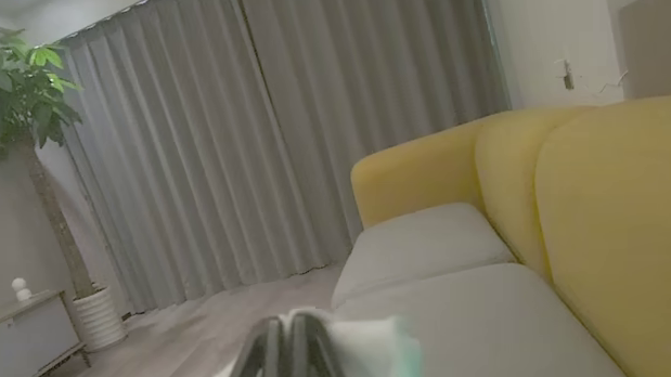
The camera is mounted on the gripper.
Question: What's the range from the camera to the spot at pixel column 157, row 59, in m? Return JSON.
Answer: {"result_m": 3.799}

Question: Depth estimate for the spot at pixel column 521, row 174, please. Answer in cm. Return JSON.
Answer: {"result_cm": 157.1}

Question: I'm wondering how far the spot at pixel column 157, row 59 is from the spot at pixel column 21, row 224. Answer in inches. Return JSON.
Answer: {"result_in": 57.2}

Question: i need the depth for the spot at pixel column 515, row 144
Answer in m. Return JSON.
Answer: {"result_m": 1.696}

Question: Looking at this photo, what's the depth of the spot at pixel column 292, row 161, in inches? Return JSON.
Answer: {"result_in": 147.2}

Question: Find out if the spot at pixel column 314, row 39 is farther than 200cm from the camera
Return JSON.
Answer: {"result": true}

